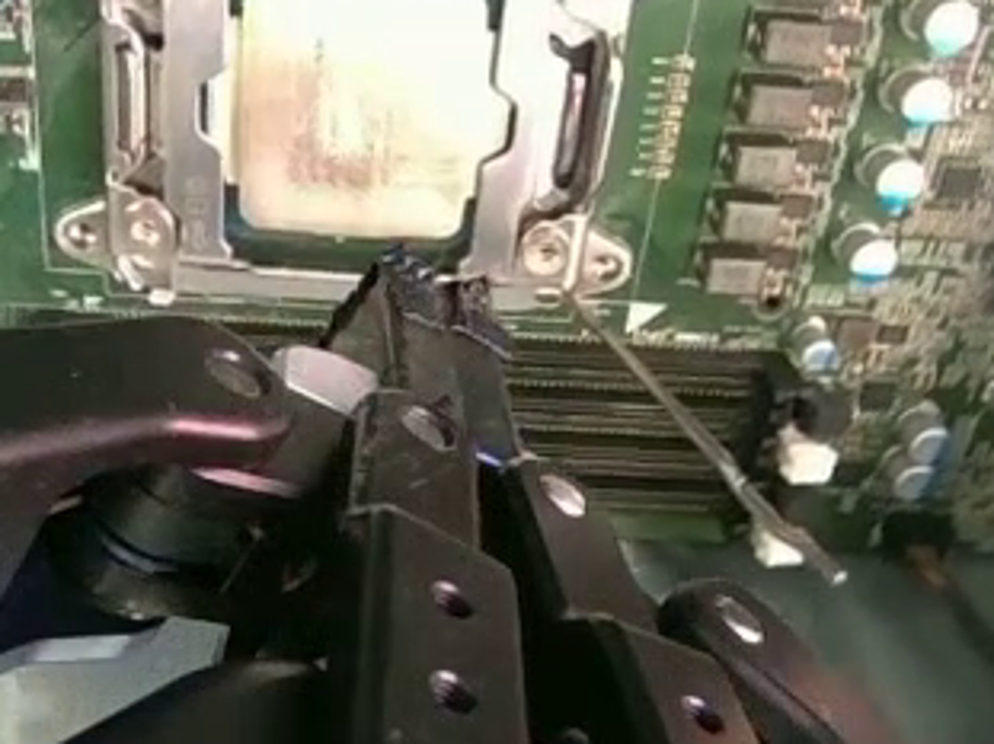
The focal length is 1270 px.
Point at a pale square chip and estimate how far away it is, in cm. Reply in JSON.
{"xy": [372, 113], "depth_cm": 20.5}
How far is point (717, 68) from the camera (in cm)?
20.7
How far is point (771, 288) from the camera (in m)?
0.229
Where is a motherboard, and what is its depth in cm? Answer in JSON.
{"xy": [848, 23], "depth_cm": 20.2}
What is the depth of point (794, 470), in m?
0.229
